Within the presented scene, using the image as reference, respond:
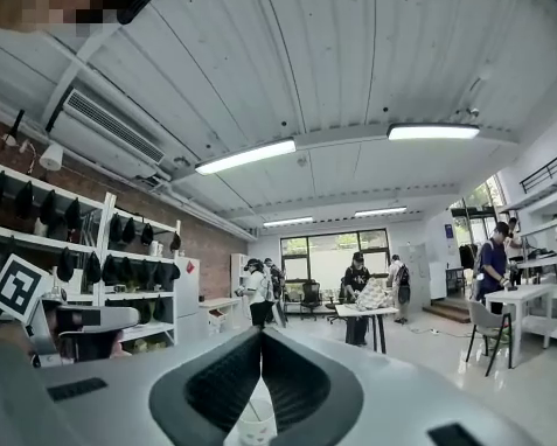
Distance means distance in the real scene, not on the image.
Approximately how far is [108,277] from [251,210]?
3.40 metres

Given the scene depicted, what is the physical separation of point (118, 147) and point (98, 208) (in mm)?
817

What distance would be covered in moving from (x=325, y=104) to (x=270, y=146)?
2.542 ft

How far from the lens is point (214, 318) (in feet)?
8.89

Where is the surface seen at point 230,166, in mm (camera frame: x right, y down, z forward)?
(-573, -701, 2090)

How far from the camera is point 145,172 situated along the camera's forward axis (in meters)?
2.05

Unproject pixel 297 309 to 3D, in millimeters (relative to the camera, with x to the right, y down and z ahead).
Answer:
(615, 2672, 5062)

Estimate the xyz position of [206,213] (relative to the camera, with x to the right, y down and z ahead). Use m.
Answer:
(-1.508, -0.230, 3.531)

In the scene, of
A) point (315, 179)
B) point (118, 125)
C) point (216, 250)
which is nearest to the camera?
point (118, 125)

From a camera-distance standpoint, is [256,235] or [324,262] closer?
[324,262]

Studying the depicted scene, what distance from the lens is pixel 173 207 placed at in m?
3.14

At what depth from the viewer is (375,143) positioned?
2324 millimetres

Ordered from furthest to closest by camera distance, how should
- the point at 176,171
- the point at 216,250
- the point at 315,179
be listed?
1. the point at 216,250
2. the point at 315,179
3. the point at 176,171

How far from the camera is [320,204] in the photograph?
13.091 feet

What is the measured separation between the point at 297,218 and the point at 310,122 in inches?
104.51

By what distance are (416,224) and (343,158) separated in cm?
397.6

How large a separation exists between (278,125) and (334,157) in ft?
3.52

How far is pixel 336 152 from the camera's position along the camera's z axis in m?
2.57

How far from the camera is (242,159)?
199.5 centimetres

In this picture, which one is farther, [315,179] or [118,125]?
[315,179]

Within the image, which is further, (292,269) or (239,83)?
(292,269)

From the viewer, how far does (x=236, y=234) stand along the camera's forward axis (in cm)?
509.0

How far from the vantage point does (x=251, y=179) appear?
10.567 ft
